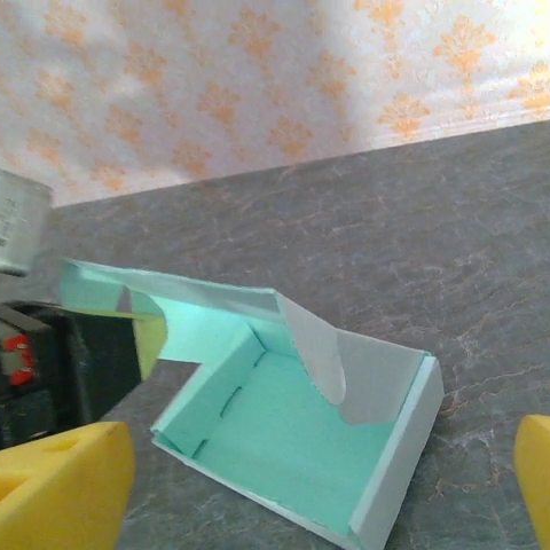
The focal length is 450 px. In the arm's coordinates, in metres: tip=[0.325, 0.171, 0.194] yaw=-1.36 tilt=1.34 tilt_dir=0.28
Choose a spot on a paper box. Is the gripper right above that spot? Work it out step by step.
Paper box: pixel (308, 415)
Spot straight below the gripper: below the image
Gap right in the image: about -0.061 m
Gap up in the image: about 0.120 m
Image right, in the arm's axes = (cos(yaw), sin(yaw)) = (cos(-1.36), sin(-1.36)) = (0.209, -0.978)
Image up, in the arm's axes = (-sin(yaw), cos(yaw)) = (0.978, 0.209)
Move = gap right * image right + gap up * image up = -0.061 * (0.209, -0.978) + 0.120 * (0.978, 0.209) = (0.105, 0.085) m
New position = tip + move = (0.325, 0.171) + (0.105, 0.085) = (0.430, 0.256) m
Length of the move = sqrt(0.105^2 + 0.085^2) = 0.135 m
Lined up (within 0.02 m)? 0.135 >= 0.02, so no
